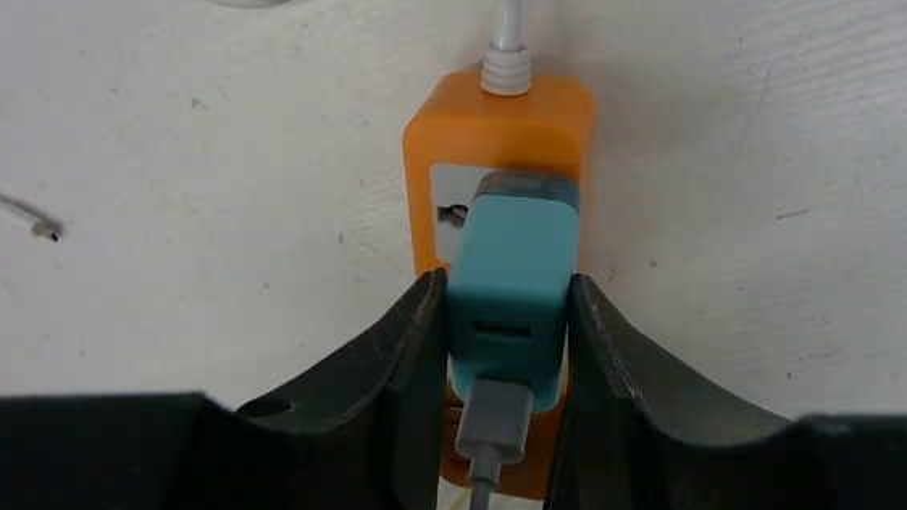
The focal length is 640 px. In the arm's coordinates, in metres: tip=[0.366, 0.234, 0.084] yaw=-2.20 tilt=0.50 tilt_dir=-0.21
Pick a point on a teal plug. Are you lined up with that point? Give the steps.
Teal plug: at (514, 265)
Going straight down, the gripper lands at: (508, 291)
Error right in the picture ≈ 0.002 m
Error up in the picture ≈ 0.010 m
Picture right, in the arm's axes = (cos(yaw), sin(yaw)) = (cos(-2.20), sin(-2.20)) = (-0.589, -0.808)
Picture up, in the arm's axes = (-sin(yaw), cos(yaw)) = (0.808, -0.589)
Move = error right × picture right + error up × picture up = 0.002 × (-0.589, -0.808) + 0.010 × (0.808, -0.589) = (0.007, -0.008) m
New position = tip + move = (0.366, 0.234) + (0.007, -0.008) = (0.373, 0.226) m
Length of the move = √(0.007² + (-0.008)²) = 0.011 m
Lined up (within 0.02 m)? 0.011 < 0.02, so yes
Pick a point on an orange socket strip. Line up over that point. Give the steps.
Orange socket strip: at (536, 131)
Going straight down, the gripper lands at: (508, 291)
Error right in the picture ≈ 0.001 m
Error up in the picture ≈ 0.031 m
Picture right, in the arm's axes = (cos(yaw), sin(yaw)) = (cos(-2.20), sin(-2.20)) = (-0.589, -0.808)
Picture up, in the arm's axes = (-sin(yaw), cos(yaw)) = (0.808, -0.589)
Move = error right × picture right + error up × picture up = 0.001 × (-0.589, -0.808) + 0.031 × (0.808, -0.589) = (0.024, -0.019) m
New position = tip + move = (0.366, 0.234) + (0.024, -0.019) = (0.390, 0.215) m
Length of the move = √(0.024² + (-0.019)²) = 0.031 m
Lined up already (within 0.02 m)? 0.031 ≥ 0.02, so no
